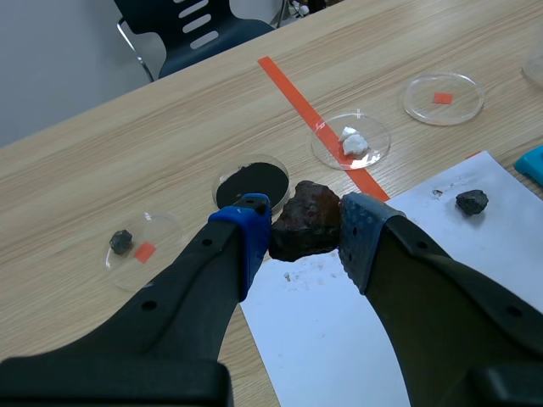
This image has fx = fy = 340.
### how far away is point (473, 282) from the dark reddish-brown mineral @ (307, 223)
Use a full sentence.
The Euclidean distance from the dark reddish-brown mineral @ (307, 223) to point (473, 282) measures 6.6 cm.

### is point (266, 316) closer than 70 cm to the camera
Yes.

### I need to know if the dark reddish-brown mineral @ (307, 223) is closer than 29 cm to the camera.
Yes.

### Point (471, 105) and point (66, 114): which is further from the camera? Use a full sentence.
Between point (471, 105) and point (66, 114), the one lying at greater depth is point (66, 114).

